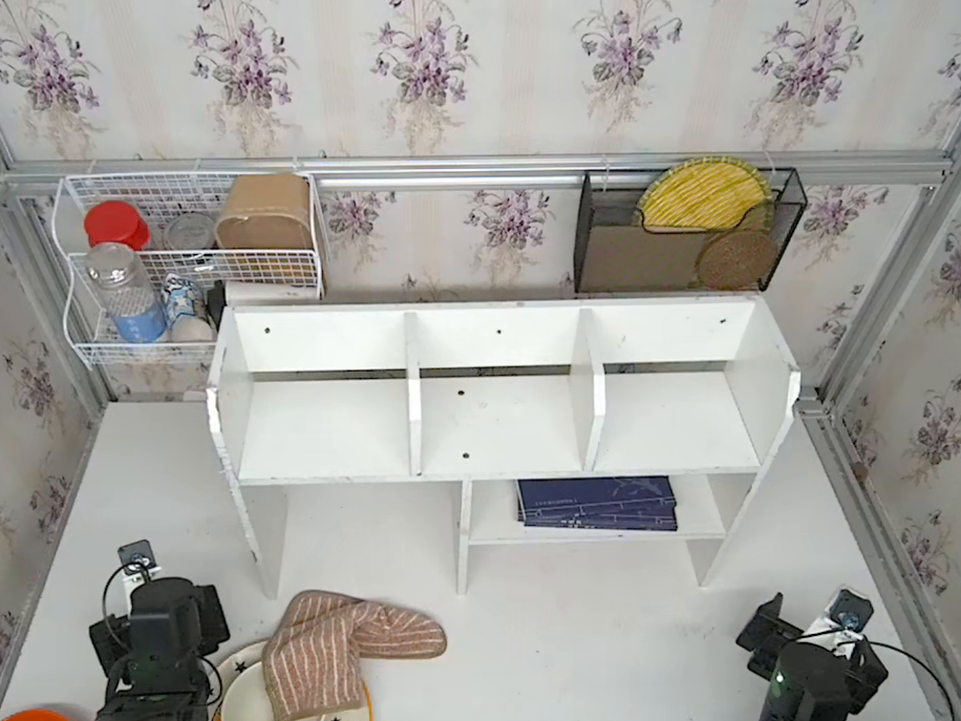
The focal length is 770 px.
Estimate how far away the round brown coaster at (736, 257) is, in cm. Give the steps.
Opposite edges: (697, 257), (776, 257)
Physical span ≈ 10.3 cm
Span in pixels = 776 - 697 = 79 px
Depth = focal length · physical span / span in pixels = 770 · 10.3 / 79 = 100.4 cm
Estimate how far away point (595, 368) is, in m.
0.757
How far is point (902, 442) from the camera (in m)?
1.127
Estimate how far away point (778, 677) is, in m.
0.715
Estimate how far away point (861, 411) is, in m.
1.216
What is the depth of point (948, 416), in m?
1.036
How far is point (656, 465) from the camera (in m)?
0.823
